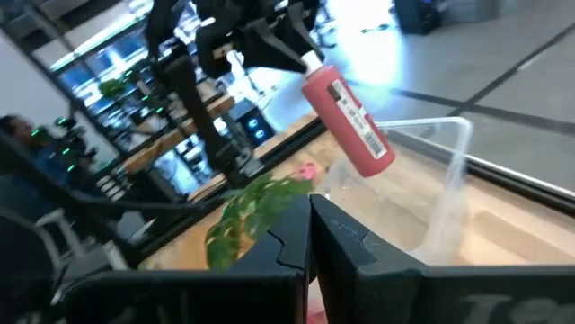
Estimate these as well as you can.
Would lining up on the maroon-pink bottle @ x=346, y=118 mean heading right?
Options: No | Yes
Yes
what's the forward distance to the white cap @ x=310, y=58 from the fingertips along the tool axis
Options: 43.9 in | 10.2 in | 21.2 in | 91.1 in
10.2 in
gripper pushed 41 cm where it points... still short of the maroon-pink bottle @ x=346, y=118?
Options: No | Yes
No
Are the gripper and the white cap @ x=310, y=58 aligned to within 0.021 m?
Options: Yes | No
No
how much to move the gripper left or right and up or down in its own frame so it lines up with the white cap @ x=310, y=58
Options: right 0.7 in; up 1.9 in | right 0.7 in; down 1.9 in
right 0.7 in; up 1.9 in
